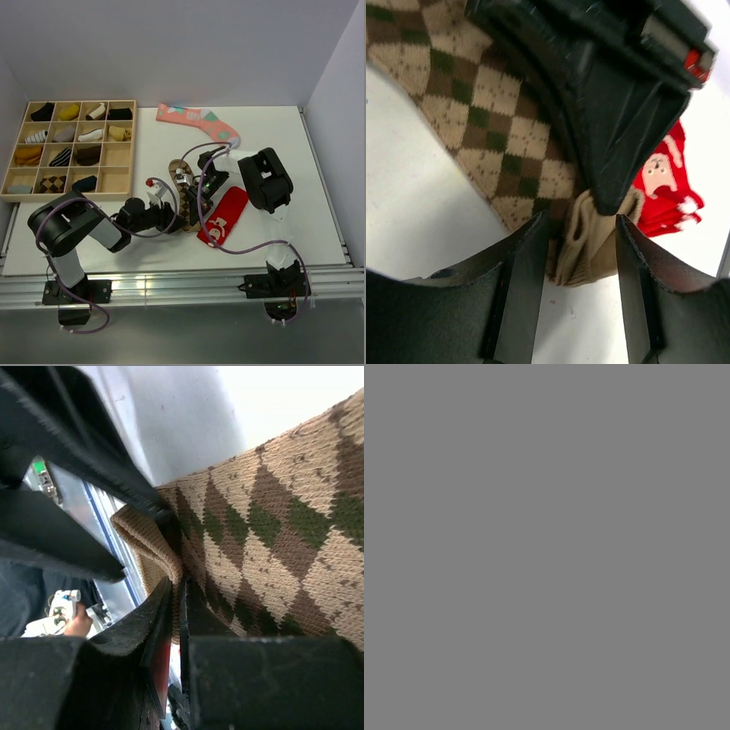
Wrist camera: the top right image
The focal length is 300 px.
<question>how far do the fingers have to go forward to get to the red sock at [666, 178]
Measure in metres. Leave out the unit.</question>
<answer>0.078</answer>
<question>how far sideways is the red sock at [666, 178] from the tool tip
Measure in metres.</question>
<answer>right: 0.065</answer>
